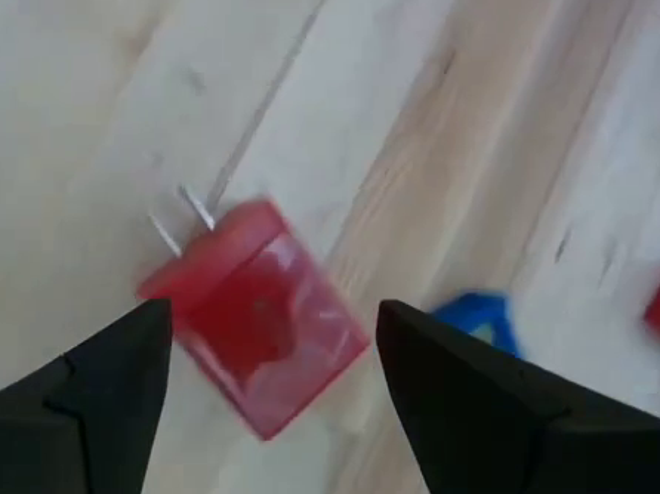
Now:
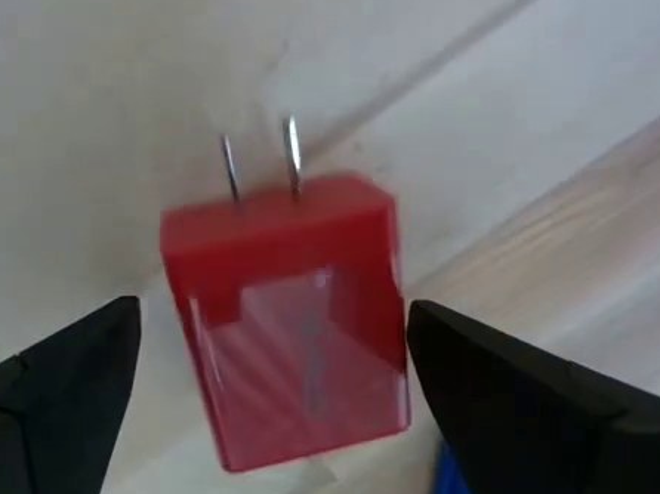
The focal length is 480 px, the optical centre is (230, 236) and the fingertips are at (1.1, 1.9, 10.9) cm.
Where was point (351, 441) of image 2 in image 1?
[333, 375]
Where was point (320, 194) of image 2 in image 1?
[227, 221]
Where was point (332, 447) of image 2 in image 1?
[323, 386]
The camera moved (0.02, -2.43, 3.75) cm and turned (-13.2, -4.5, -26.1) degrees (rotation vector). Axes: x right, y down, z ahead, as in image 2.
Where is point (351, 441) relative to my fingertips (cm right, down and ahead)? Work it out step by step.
In image 1: (333, 375)
Lens distortion: small
With the camera's turn undone = (333, 375) rotated by (13.2, 4.5, 26.1) degrees = (320, 303)
Parallax in y = 303 - 441 = -138 px
Pixels from centre = 303 - 236 = 67 px
Depth = (focal length * move down - pixels from centre * move ahead) / parallax = (480 * (-2.43) - 67 * 3.75) / (-138) = (-1166.4 - 251.25) / (-138) = -1417.65 / (-138) = 10.3 cm
Right of the camera = (x - centre x) * depth / focal length = (351 - 230) * 10.3 / 480 = 2.6 cm
Down from the camera = (y - centre y) * depth / focal length = (441 - 236) * 10.3 / 480 = 4.4 cm
From the fingertips = (right, down, depth) - fingertips = (2.6, 4.4, 10.3) - (1.1, 1.9, 10.9) = (1.5, 2.5, -0.6) cm
Would closing now pinch that exact spot? no
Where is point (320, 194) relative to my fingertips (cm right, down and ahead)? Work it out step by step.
In image 1: (227, 221)
Lens distortion: small
With the camera's turn undone = (227, 221) rotated by (13.2, 4.5, 26.1) degrees = (297, 120)
Parallax in y = 120 - 194 = -74 px
Pixels from centre = 120 - 236 = -116 px
Depth = (focal length * move down - pixels from centre * move ahead) / parallax = (480 * (-2.43) - (-116) * 3.75) / (-74) = (-1166.4 - (-435)) / (-74) = -731.4 / (-74) = 9.9 cm
Right of the camera = (x - centre x) * depth / focal length = (320 - 230) * 9.9 / 480 = 1.9 cm
Down from the camera = (y - centre y) * depth / focal length = (194 - 236) * 9.9 / 480 = -0.9 cm
From the fingertips = (right, down, depth) - fingertips = (1.9, -0.9, 9.9) - (1.1, 1.9, 10.9) = (0.8, -2.8, -1.0) cm
Would closing now pinch that exact spot? no
